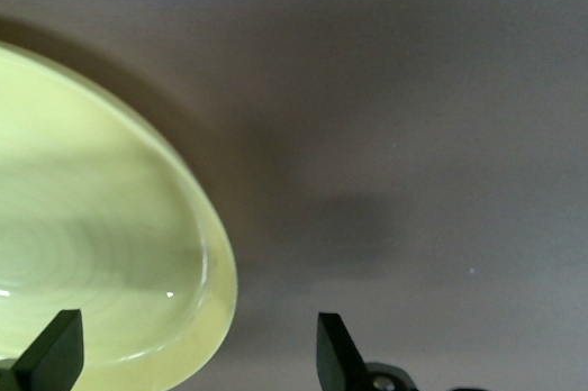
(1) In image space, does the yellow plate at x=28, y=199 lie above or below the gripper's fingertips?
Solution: In the image, the yellow plate at x=28, y=199 is above the gripper's fingertips.
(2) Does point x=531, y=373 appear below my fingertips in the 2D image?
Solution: Yes.
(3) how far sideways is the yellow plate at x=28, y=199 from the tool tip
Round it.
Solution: It comes to 6 cm left.
